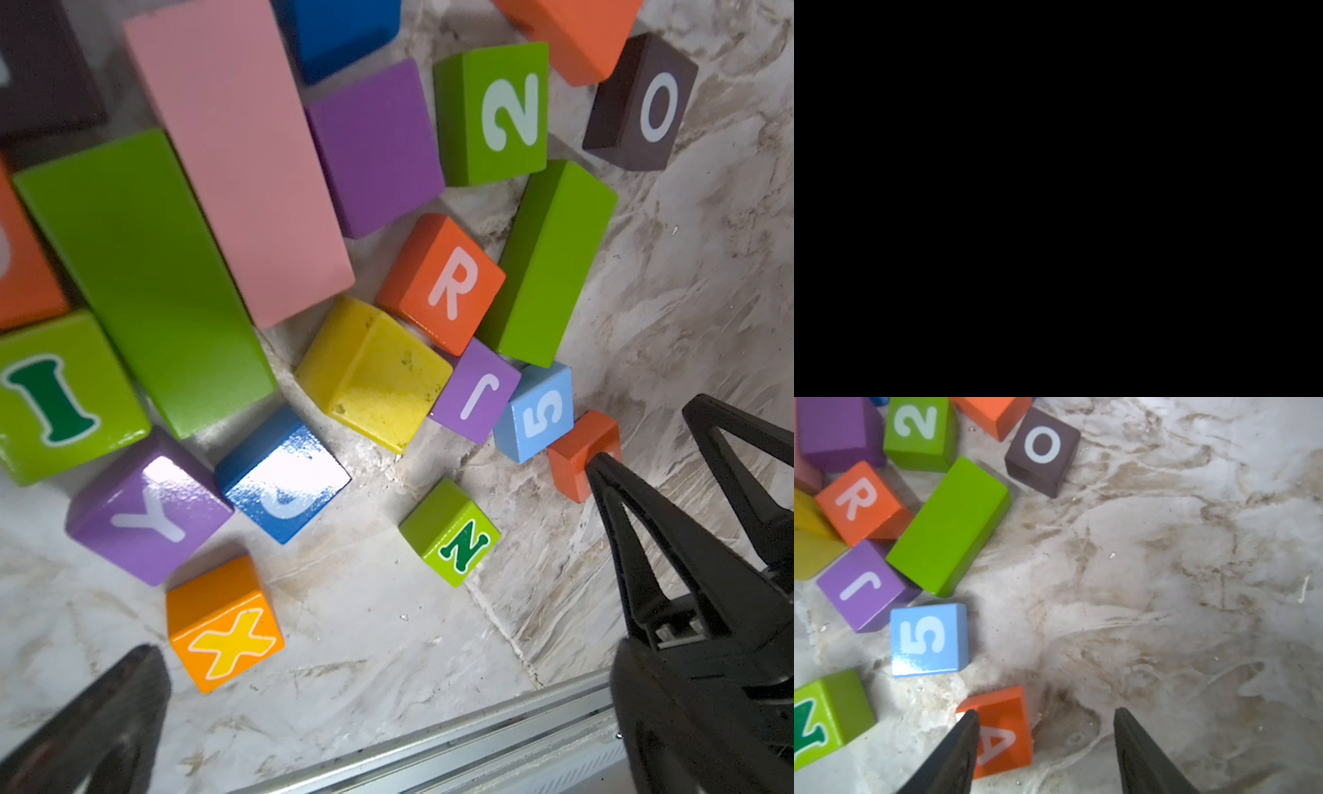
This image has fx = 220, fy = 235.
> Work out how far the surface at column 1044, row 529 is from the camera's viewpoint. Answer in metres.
Its depth is about 0.122 m.
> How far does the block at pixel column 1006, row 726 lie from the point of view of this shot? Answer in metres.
The depth is 0.097 m.
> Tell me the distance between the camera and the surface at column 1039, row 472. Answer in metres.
That's 0.109 m.
